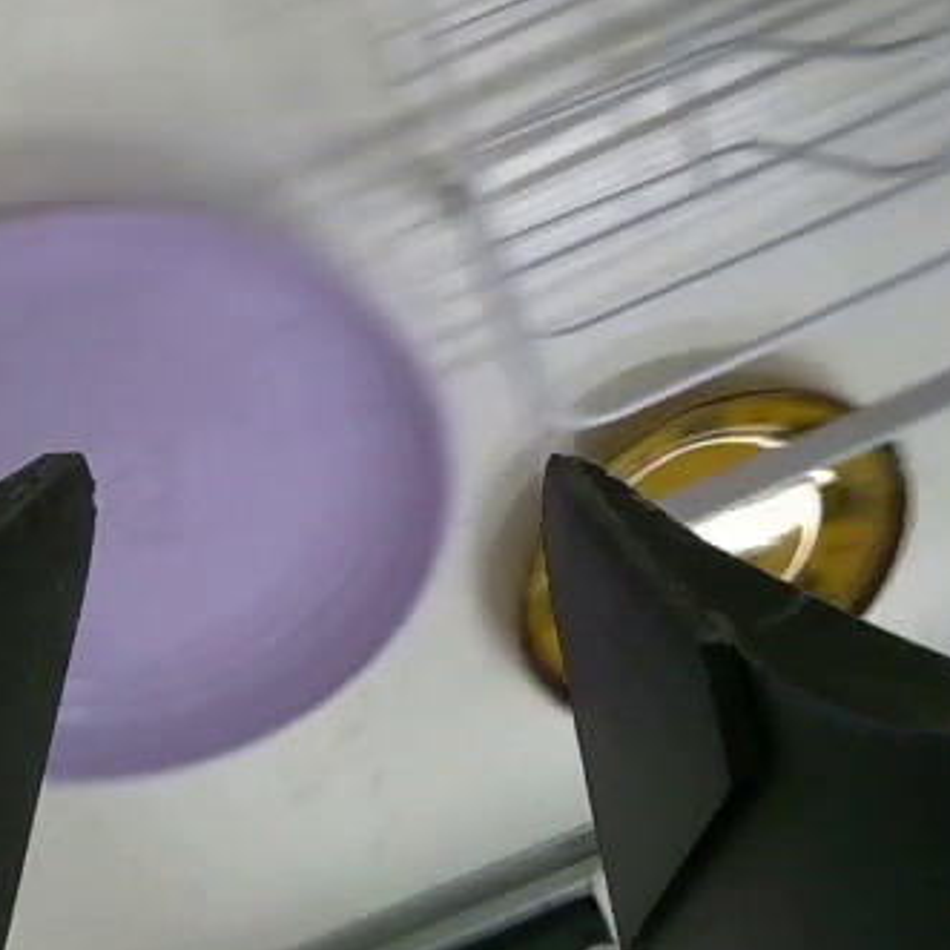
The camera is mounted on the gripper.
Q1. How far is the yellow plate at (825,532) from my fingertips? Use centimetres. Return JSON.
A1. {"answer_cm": 31.1}

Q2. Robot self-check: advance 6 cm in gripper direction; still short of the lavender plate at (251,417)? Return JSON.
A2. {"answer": true}

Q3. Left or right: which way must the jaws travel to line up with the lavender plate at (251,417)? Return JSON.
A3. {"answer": "left"}

